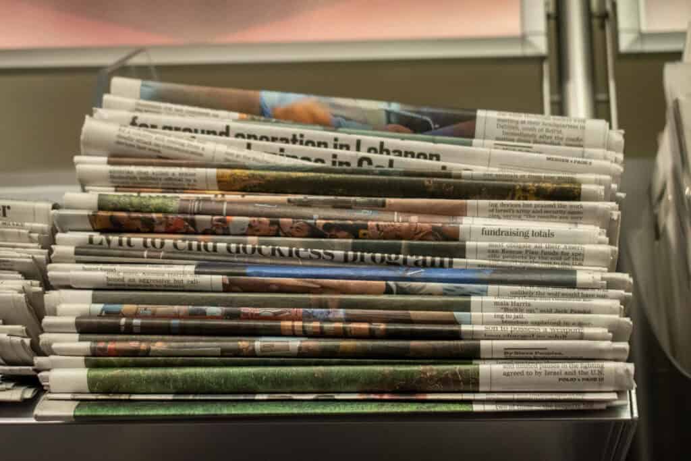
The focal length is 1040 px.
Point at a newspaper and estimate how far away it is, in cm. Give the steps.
Position in the image: (343, 297)
Opposite edges: (48, 297), (629, 293)
Span in the image = √((629 - 48)² + (297 - 293)²) = 581 px
Actual span ≈ 29.0 cm
Depth = focal length × actual span / span in the image = 1040 × 29.0 / 581 = 51.9 cm
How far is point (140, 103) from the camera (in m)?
0.579
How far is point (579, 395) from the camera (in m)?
0.499
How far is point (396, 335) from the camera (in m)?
0.514
